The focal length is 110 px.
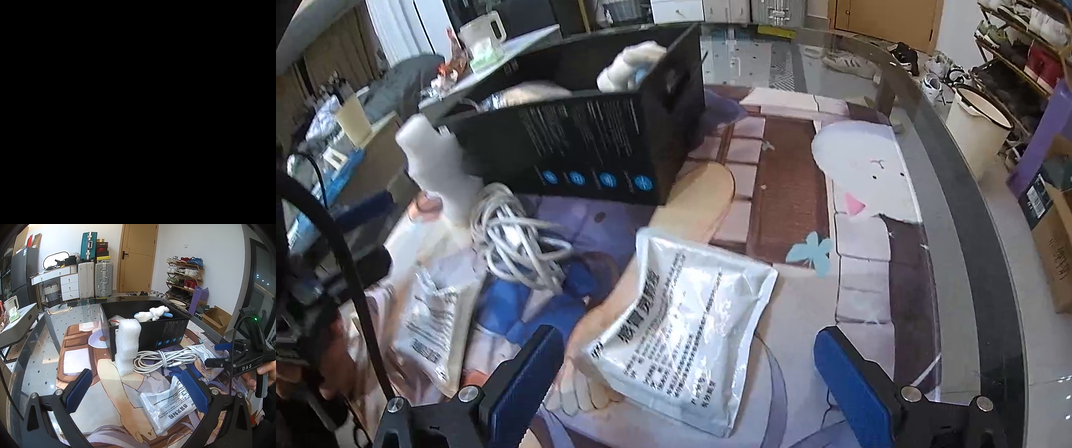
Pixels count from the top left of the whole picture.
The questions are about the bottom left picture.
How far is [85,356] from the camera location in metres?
0.191

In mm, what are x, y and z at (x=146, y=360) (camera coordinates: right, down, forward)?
(17, 42, 201)

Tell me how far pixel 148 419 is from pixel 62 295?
2.154 meters

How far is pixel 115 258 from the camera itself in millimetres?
1820

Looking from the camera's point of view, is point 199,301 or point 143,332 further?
point 199,301

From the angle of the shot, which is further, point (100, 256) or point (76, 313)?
point (100, 256)

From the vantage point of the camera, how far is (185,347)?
0.249 meters

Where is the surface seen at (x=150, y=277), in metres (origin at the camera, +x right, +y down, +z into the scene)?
(0.351, -1.616, 2.444)

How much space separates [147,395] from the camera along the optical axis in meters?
0.130

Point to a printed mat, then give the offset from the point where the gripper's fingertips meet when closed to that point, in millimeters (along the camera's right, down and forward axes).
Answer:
[78, 361], offset (-114, 10, 46)

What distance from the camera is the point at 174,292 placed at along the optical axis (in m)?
1.738

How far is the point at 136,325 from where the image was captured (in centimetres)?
12.4

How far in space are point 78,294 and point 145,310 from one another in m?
1.894

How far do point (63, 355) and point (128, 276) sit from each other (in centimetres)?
256.6

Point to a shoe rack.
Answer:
(184, 277)

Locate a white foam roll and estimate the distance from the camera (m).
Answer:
(126, 344), 0.129 m

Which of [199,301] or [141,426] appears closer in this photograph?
[141,426]

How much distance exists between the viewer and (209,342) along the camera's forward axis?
0.915 ft

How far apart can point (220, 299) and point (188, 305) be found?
1.815 ft

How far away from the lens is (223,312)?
3.582 feet

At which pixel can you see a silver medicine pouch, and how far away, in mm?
(169, 405), 126 mm

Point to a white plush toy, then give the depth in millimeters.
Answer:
(151, 313), 266 millimeters

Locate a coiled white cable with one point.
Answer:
[163, 360]
